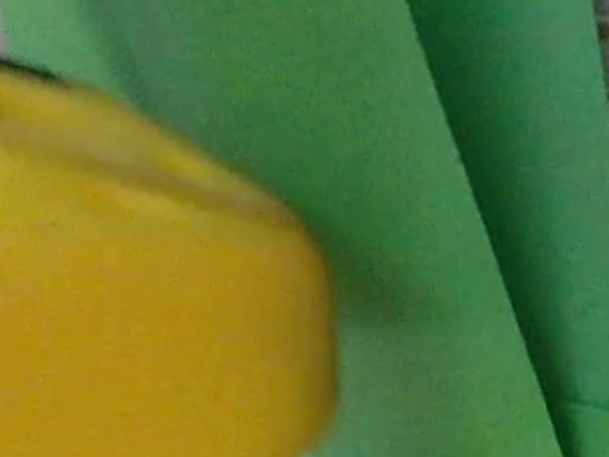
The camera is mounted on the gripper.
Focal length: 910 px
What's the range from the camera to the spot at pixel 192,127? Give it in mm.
98 mm

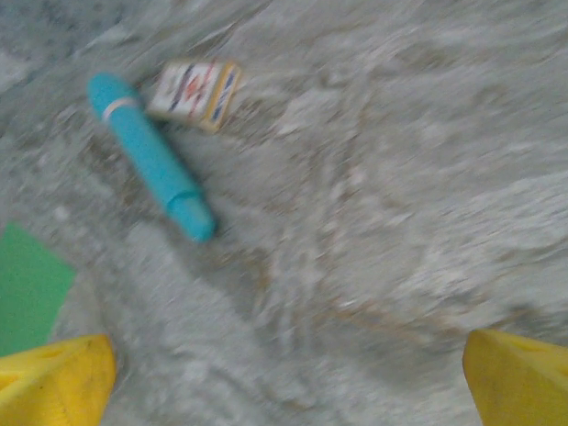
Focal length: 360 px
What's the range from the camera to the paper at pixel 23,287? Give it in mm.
413 mm

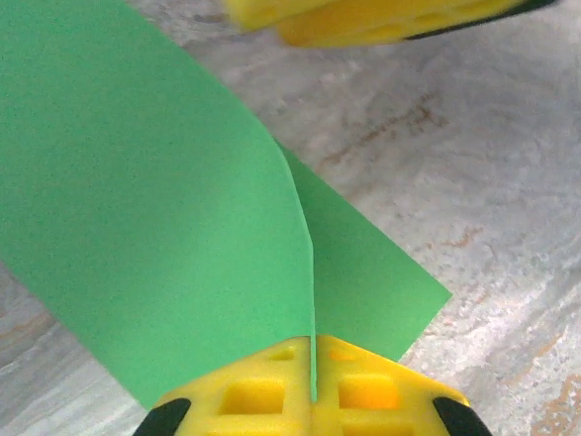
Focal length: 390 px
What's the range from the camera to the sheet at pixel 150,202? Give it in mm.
139 mm

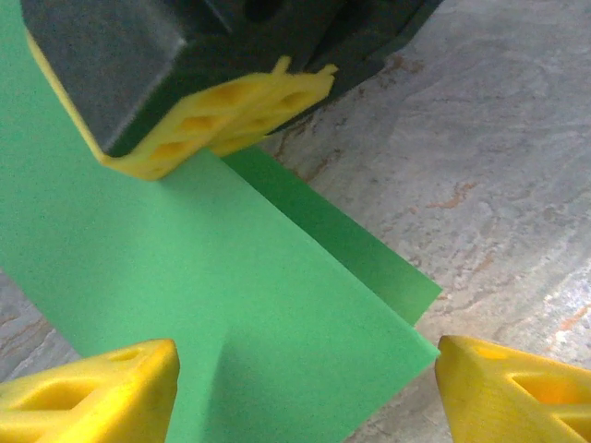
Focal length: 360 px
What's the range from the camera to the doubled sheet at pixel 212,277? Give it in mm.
94 mm

